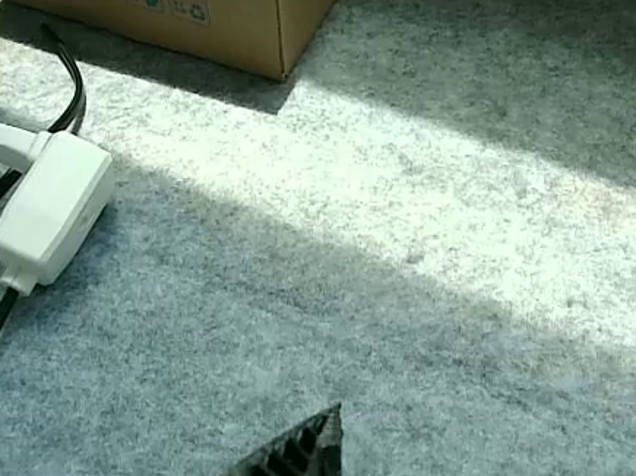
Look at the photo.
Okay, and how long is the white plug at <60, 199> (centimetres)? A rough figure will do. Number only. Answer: 5
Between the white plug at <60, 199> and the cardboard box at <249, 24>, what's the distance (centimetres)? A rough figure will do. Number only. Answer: 11
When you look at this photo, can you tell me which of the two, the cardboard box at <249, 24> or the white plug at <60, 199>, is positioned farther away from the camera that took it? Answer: cardboard box
